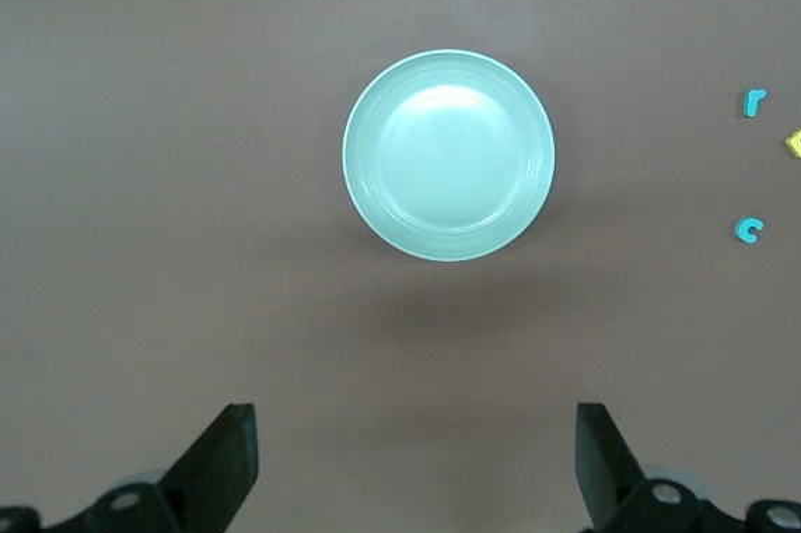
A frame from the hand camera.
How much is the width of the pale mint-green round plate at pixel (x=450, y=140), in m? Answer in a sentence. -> My estimate is 0.195 m.
